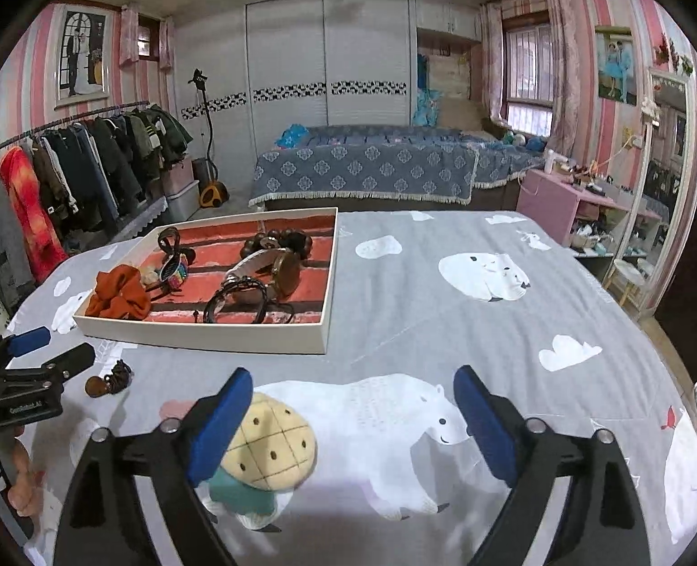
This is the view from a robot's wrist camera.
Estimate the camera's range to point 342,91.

2753 millimetres

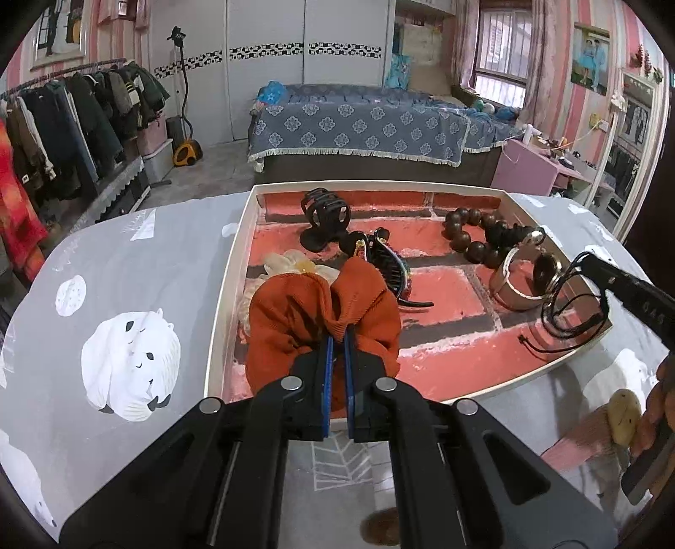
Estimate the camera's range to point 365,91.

2523 millimetres

